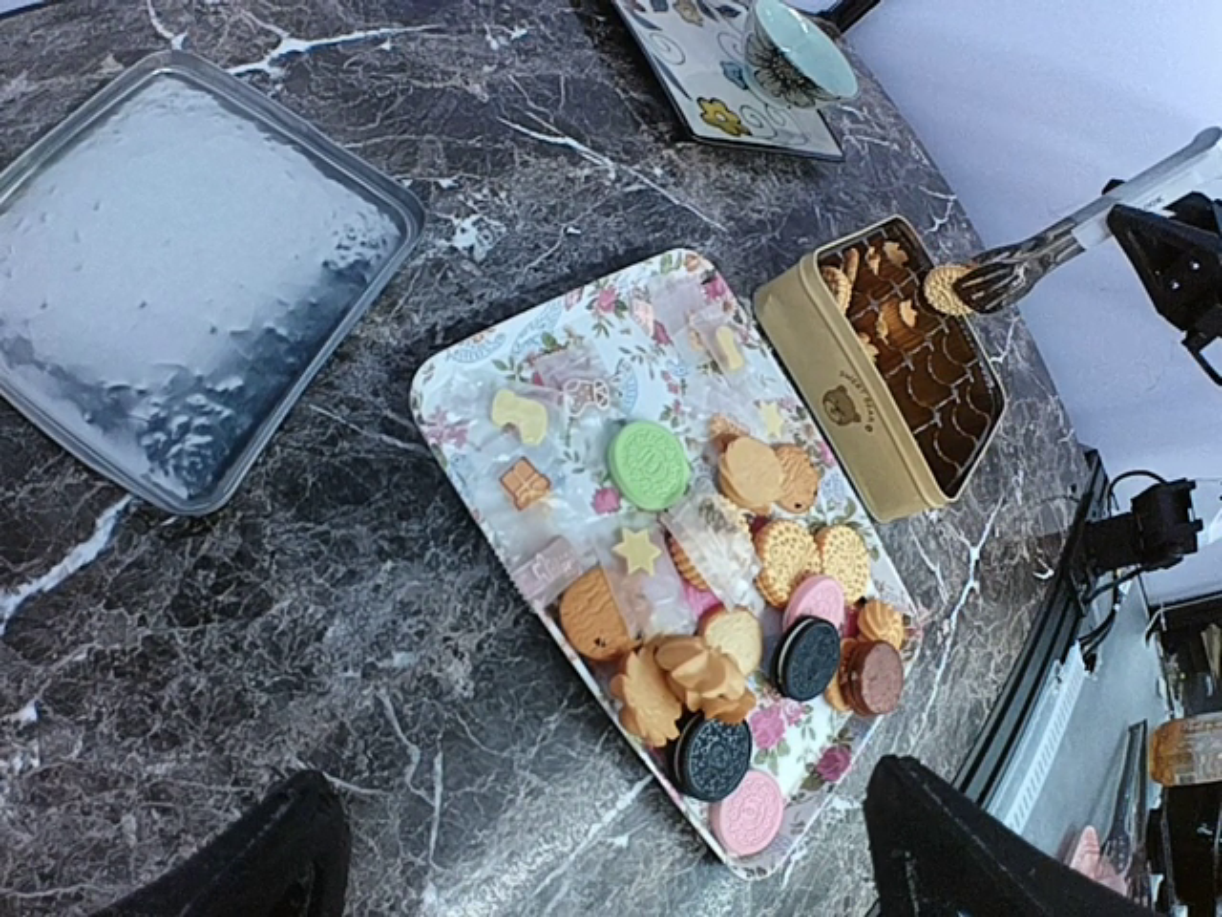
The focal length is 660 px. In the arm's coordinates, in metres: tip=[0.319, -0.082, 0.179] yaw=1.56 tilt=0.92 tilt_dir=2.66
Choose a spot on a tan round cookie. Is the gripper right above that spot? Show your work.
Tan round cookie: at (842, 549)
Spot straight below the gripper: (384, 740)
Gap right in the image: about 0.252 m
Gap up in the image: about 0.098 m
Image right, in the arm's axes = (cos(yaw), sin(yaw)) = (cos(1.56), sin(1.56)) = (0.011, 1.000)
Image up, in the arm's axes = (-sin(yaw), cos(yaw)) = (-1.000, 0.011)
Move = gap right * image right + gap up * image up = 0.252 * (0.011, 1.000) + 0.098 * (-1.000, 0.011) = (-0.095, 0.253) m
Goal = tip + move = (0.319, -0.082) + (-0.095, 0.253) = (0.224, 0.171) m
Length of the move = sqrt((-0.095)^2 + 0.253^2) = 0.270 m
Lined up (within 0.02 m)? 0.270 >= 0.02, so no
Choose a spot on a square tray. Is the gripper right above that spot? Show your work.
Square tray: at (197, 247)
Spot straight below the gripper: (384, 740)
Gap right in the image: about -0.108 m
Gap up in the image: about 0.191 m
Image right, in the arm's axes = (cos(yaw), sin(yaw)) = (cos(1.56), sin(1.56)) = (0.011, 1.000)
Image up, in the arm's axes = (-sin(yaw), cos(yaw)) = (-1.000, 0.011)
Move = gap right * image right + gap up * image up = -0.108 * (0.011, 1.000) + 0.191 * (-1.000, 0.011) = (-0.192, -0.106) m
Goal = tip + move = (0.319, -0.082) + (-0.192, -0.106) = (0.127, -0.188) m
Length of the move = sqrt((-0.192)^2 + (-0.106)^2) = 0.219 m
Lined up (within 0.02 m)? 0.219 >= 0.02, so no
